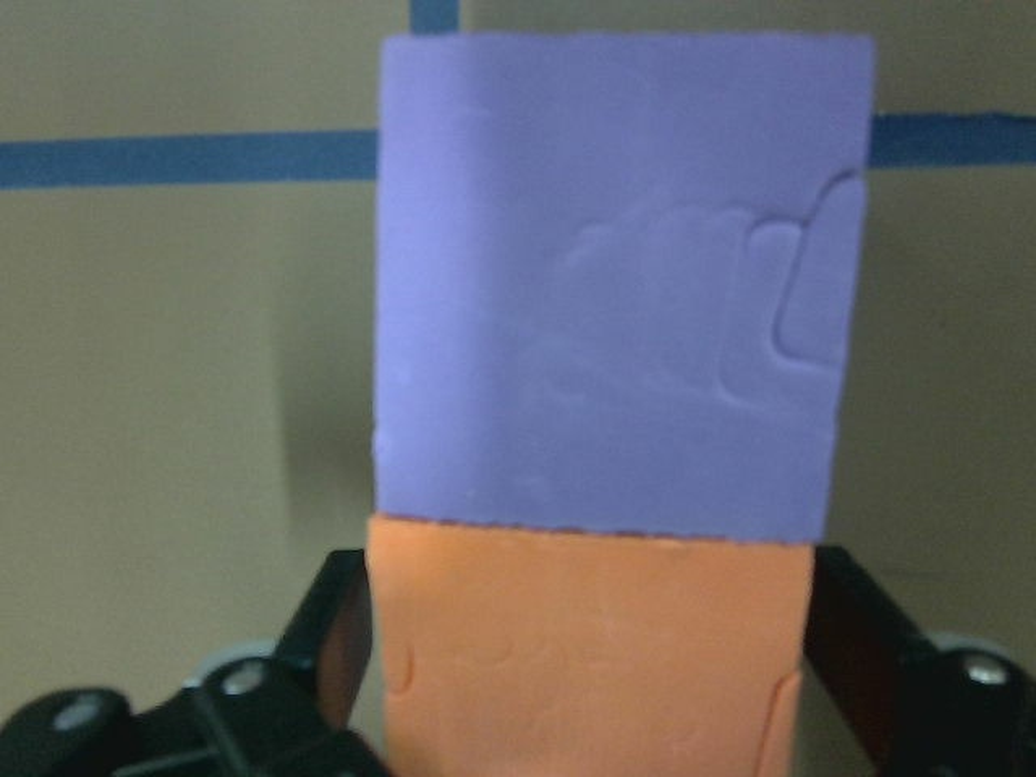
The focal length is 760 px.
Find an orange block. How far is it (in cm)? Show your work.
Pixel: (552, 654)
Edges: (382, 645), (798, 675)
Size in the image = sqrt((798 - 382)^2 + (675 - 645)^2) = 417 px
Physical size ≈ 5.4 cm
Distance from the camera = focal length * physical size / size in the image = 760 * 5.4 / 417 = 9.8 cm
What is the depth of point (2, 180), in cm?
16.0
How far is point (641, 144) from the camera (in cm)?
8.6
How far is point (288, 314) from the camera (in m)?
0.158
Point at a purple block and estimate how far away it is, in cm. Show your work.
Pixel: (620, 217)
Edges: (612, 532), (628, 35)
Size in the image = sqrt((628 - 612)^2 + (532 - 35)^2) = 497 px
Physical size ≈ 5.8 cm
Distance from the camera = focal length * physical size / size in the image = 760 * 5.8 / 497 = 8.9 cm
